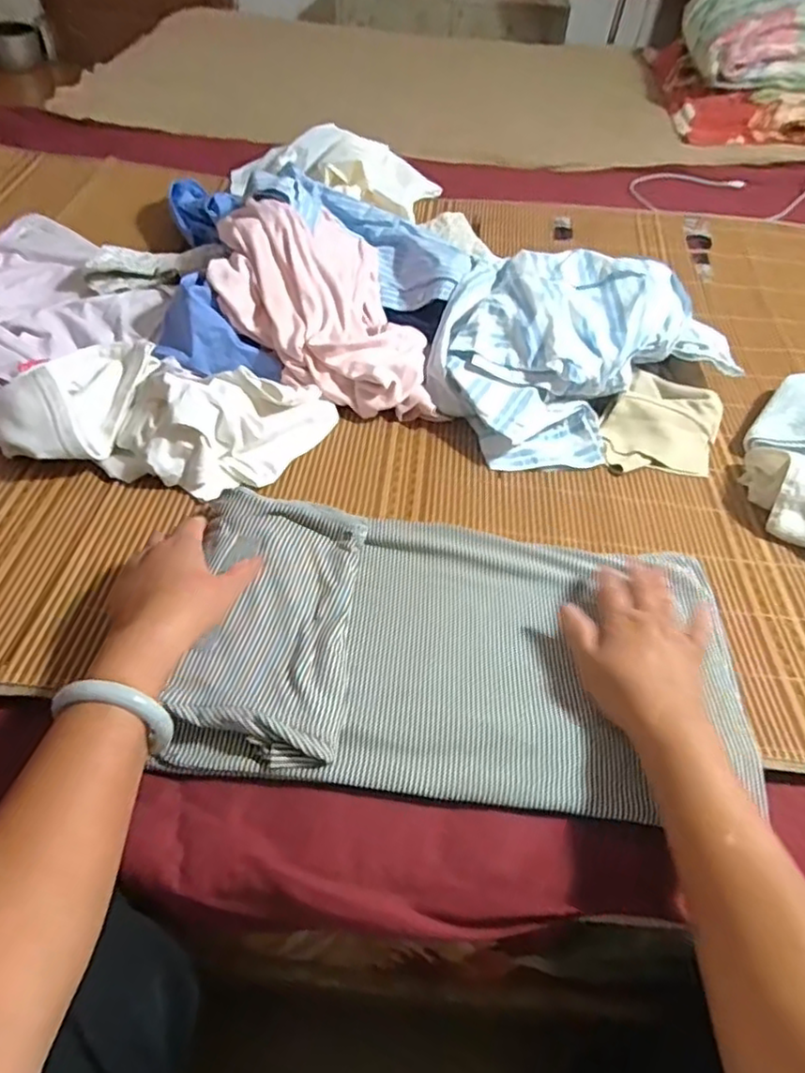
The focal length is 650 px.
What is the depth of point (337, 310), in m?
0.688
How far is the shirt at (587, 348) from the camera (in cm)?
77.9
